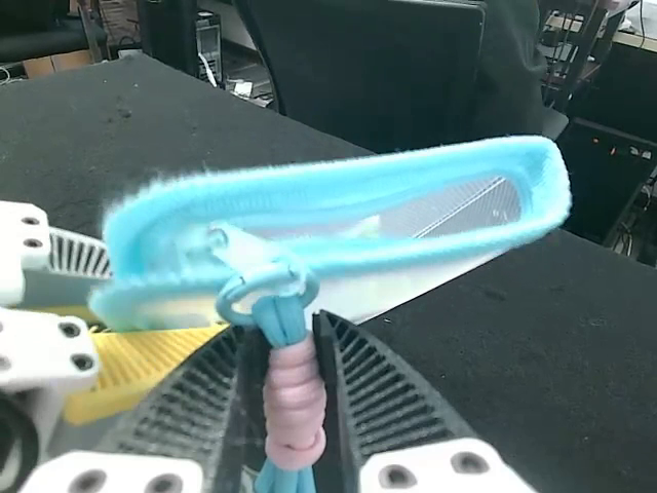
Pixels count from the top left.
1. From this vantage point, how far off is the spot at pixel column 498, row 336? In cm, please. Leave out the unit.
31.4
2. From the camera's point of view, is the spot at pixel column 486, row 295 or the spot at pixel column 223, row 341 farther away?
spot at pixel column 486, row 295
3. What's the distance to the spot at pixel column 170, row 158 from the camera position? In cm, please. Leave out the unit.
45.3
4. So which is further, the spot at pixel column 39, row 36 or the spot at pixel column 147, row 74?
spot at pixel column 39, row 36
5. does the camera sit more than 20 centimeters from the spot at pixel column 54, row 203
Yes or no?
Yes.
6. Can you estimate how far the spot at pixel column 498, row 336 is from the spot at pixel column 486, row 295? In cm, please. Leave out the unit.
3.7
